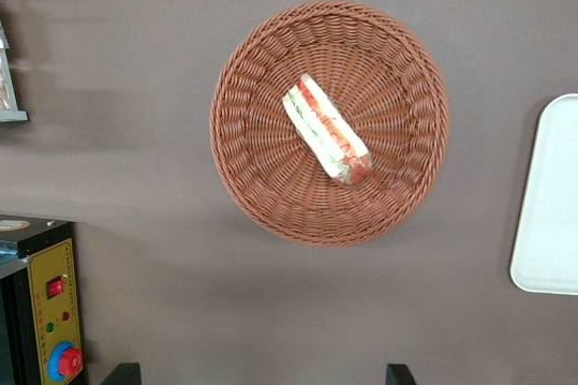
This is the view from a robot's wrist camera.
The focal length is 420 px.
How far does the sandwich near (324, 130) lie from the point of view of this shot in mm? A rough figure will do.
474 millimeters
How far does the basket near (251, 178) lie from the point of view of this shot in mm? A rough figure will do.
568 millimeters
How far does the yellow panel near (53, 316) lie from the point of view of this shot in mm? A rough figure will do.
595 millimeters
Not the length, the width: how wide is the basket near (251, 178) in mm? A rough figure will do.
290 millimeters
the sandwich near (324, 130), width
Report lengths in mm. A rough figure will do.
49 millimeters
